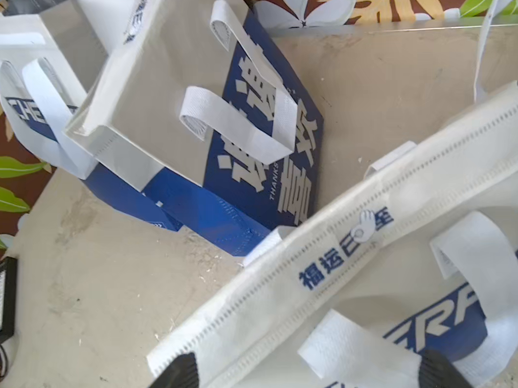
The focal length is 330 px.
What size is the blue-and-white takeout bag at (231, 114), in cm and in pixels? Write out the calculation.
Real size ≈ 25.7 cm
Opposite edges: (125, 31), (316, 181)
Apparent size = √((316 - 125)² + (181 - 31)²) = 243 px
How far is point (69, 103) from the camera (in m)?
0.343
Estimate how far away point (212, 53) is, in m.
0.286
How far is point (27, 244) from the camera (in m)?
0.604
